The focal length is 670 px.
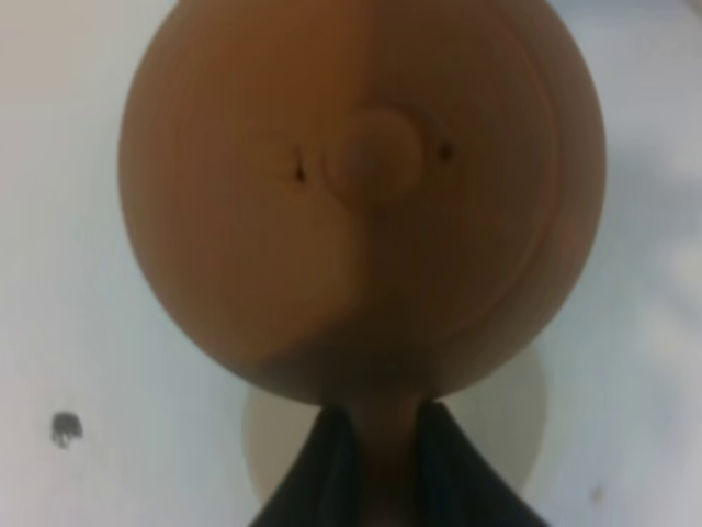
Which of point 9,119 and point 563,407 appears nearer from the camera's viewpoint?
point 9,119

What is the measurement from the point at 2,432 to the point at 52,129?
0.10m

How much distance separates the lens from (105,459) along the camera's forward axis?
217mm

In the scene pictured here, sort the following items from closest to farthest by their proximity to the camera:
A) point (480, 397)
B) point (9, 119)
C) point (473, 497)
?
point (473, 497) → point (9, 119) → point (480, 397)

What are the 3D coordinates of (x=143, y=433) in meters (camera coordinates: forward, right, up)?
(0.220, -0.069, -0.055)

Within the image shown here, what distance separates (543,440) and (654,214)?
0.322 ft

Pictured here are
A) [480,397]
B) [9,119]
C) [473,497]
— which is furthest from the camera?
[480,397]

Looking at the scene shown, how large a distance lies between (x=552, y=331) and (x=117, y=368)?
0.16 metres

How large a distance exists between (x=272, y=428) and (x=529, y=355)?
0.10 metres

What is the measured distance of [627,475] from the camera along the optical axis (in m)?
0.26

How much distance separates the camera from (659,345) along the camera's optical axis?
0.27 meters

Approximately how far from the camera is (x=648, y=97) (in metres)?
0.26

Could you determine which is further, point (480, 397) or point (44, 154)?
point (480, 397)

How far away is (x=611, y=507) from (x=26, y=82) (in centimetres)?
25.7

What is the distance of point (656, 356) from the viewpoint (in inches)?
10.48

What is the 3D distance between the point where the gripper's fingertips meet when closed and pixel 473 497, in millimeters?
38

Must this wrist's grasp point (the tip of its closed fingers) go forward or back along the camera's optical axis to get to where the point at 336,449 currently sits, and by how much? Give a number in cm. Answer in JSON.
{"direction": "back", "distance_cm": 2.2}

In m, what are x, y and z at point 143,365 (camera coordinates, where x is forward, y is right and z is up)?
(0.219, -0.068, -0.032)

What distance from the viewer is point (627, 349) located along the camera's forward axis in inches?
10.36

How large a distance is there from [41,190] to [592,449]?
0.714 ft

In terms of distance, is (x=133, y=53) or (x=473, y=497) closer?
(x=473, y=497)

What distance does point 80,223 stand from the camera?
8.39 inches

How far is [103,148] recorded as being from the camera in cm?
21.4

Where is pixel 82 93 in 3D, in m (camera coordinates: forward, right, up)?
(0.212, -0.085, 0.054)

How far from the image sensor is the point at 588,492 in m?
0.26

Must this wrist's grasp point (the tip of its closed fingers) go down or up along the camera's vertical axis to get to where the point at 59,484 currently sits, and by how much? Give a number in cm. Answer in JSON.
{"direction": "down", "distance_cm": 4.0}

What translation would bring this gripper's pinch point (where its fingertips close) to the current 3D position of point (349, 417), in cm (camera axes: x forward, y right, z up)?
(-1.1, -0.3, 0.5)
